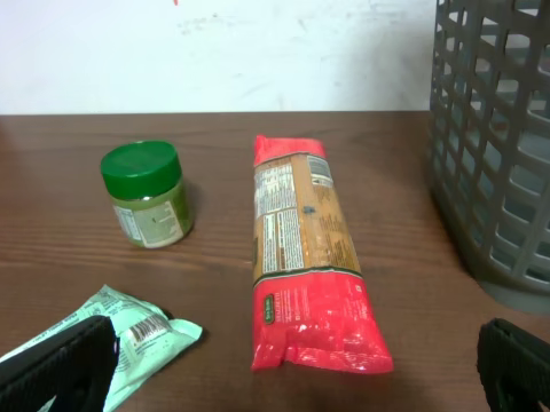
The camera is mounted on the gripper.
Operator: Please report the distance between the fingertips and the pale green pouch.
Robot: Approximately 178 mm.
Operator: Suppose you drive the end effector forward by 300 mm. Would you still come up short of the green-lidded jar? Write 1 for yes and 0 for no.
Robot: 0
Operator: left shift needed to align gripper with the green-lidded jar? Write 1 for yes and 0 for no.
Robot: 1
